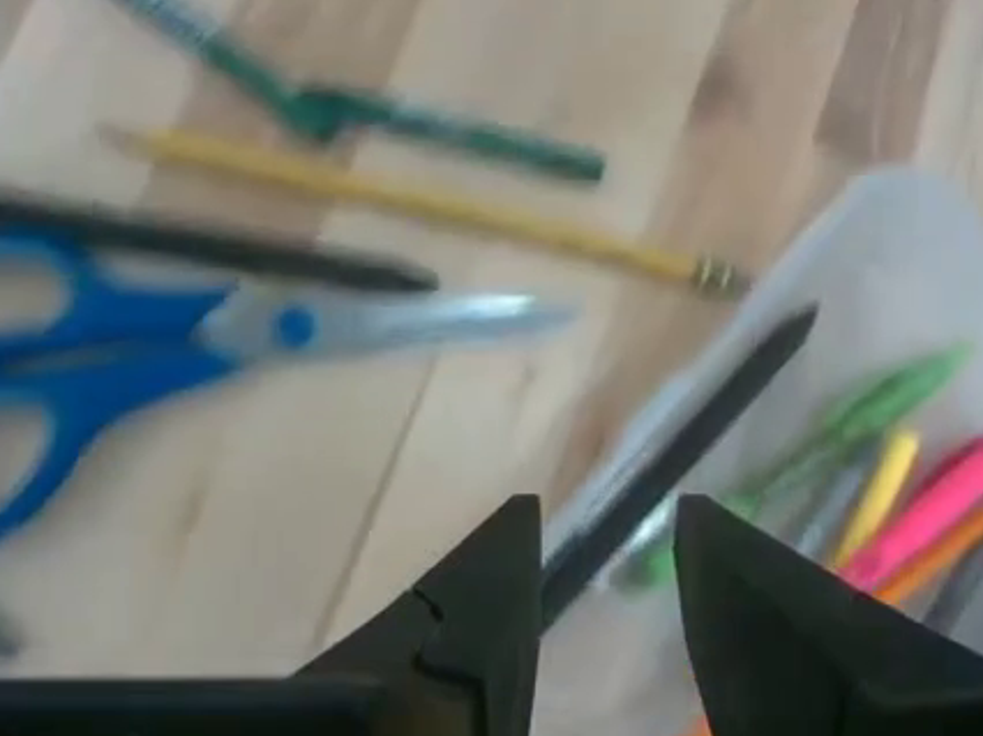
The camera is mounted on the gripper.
**which way do i move the gripper sideways to line up with the black pen at (x=144, y=227)?**
left

**what side of the gripper is the yellow pencil at (x=421, y=204) on, horizontally speaking, in this image?**
left

**To reach the black pen at (x=144, y=227), does the gripper need to move down or up in the image?**
up

